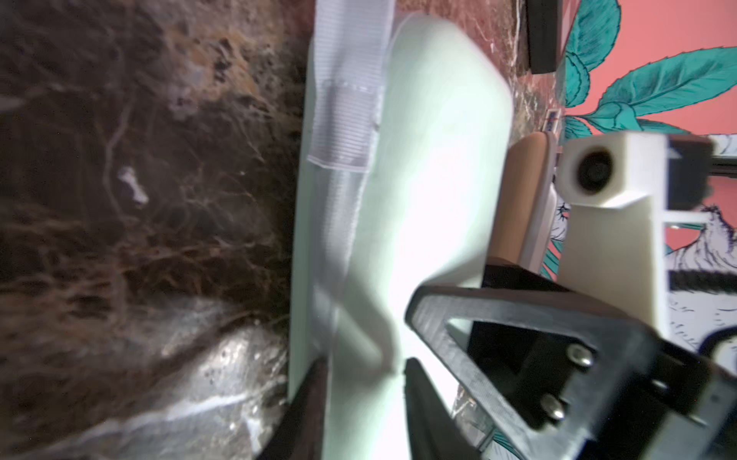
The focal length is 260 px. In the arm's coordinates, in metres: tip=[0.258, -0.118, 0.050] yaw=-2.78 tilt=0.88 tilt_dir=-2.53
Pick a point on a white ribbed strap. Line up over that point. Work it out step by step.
White ribbed strap: at (346, 100)
Spot straight below the gripper: (362, 369)
Error right in the picture ~ 0.002 m
Error up in the picture ~ 0.087 m
Picture right, in the arm's axes = (cos(yaw), sin(yaw)) = (cos(-2.78), sin(-2.78)) = (-0.935, -0.354)
Picture up, in the arm's axes = (-sin(yaw), cos(yaw)) = (0.354, -0.935)
Move = error right * picture right + error up * picture up = 0.002 * (-0.935, -0.354) + 0.087 * (0.354, -0.935) = (0.029, -0.082) m
Target = tip + move = (0.258, -0.118) + (0.029, -0.082) = (0.287, -0.200) m
Distance to move = sqrt(0.029**2 + (-0.082)**2) = 0.087 m
Lined up before the move (within 0.02 m)? 0.087 >= 0.02, so no
